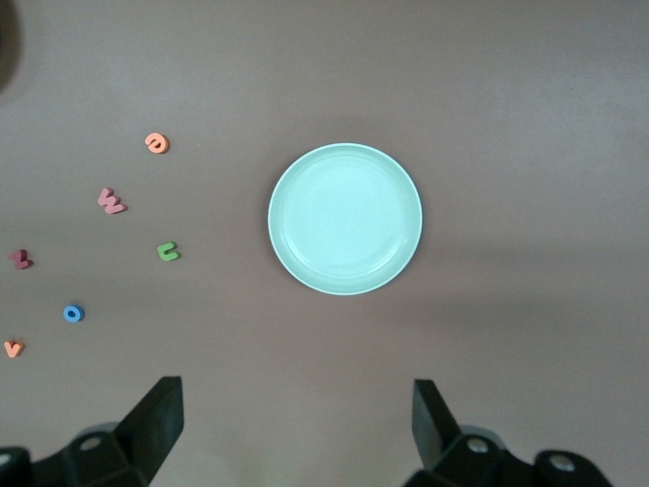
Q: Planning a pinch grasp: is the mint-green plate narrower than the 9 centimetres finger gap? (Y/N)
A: N
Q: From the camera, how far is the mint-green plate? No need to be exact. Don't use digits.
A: fifty-two centimetres
